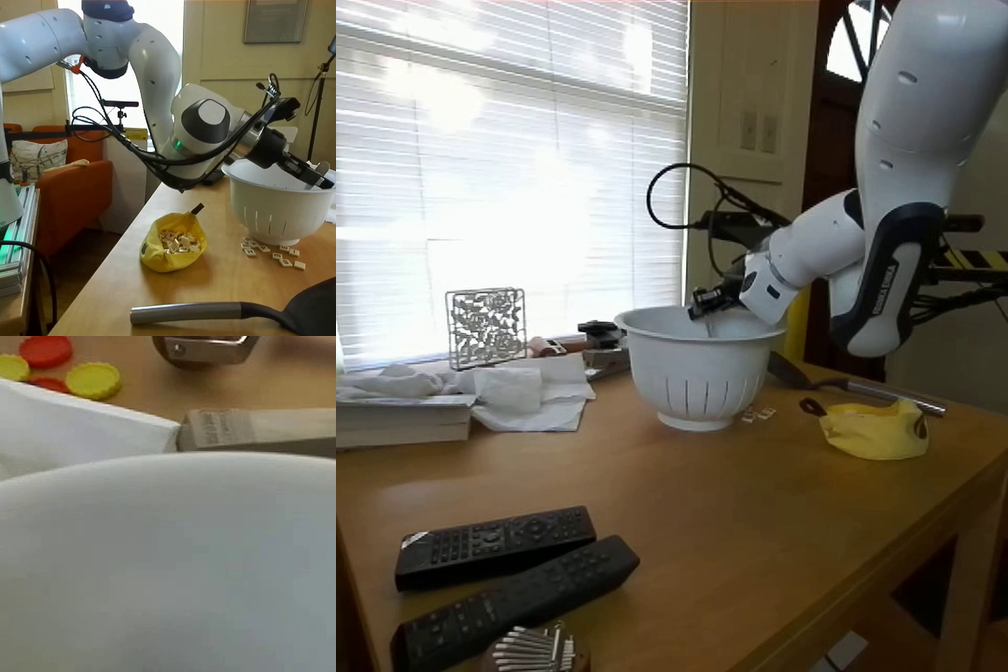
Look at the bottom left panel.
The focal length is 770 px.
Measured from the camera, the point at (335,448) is 37.6 centimeters away.
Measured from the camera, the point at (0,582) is 19.5 centimeters away.
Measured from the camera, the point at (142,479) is 19.5 centimeters away.
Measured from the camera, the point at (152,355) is 52.5 centimeters away.
